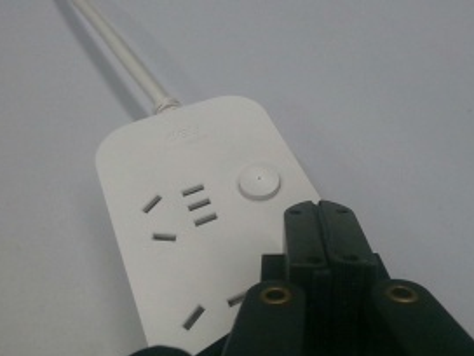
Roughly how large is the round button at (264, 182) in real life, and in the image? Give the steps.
True span ≈ 1.4 cm
Opposite edges: (239, 182), (279, 182)
Span in the image = 279 - 239 = 40 px
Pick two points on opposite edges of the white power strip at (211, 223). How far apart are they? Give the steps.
True span ≈ 6.7 cm
Opposite edges: (120, 250), (316, 192)
Span in the image = √((316 - 120)² + (250 - 192)²) = 204 px
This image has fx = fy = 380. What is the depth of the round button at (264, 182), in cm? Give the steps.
Distance = focal length · true span / span in the image = 380 · 1.4 / 40 = 13.3 cm
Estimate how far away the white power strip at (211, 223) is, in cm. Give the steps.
Distance = focal length · true span / span in the image = 380 · 6.7 / 204 = 12.5 cm
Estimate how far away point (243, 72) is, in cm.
20.8
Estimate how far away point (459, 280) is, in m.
0.151
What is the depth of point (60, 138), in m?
0.180
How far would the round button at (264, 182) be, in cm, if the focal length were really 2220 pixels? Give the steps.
Distance = focal length · true span / span in the image = 2220 · 1.4 / 40 = 77.7 cm
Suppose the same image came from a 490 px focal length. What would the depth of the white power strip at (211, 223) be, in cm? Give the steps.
Distance = focal length · true span / span in the image = 490 · 6.7 / 204 = 16.1 cm
